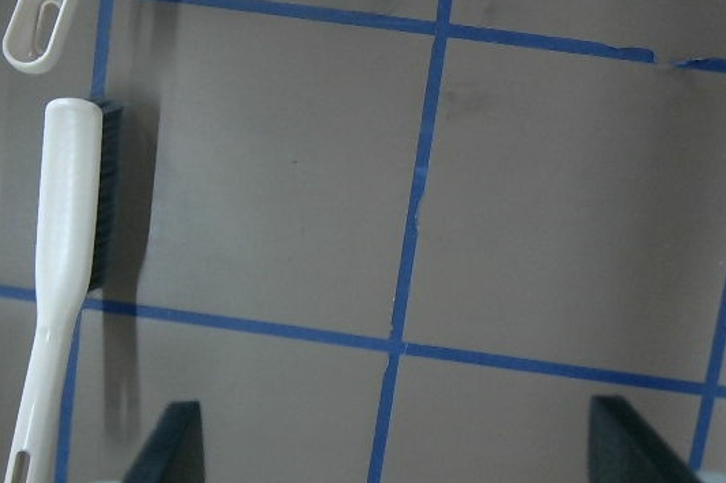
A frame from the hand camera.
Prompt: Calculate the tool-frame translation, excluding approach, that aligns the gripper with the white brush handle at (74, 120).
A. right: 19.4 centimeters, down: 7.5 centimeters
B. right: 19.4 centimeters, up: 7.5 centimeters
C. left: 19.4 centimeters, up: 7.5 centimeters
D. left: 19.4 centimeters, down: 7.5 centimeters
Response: C

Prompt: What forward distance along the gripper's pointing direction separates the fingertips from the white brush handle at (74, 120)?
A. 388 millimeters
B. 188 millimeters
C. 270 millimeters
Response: C

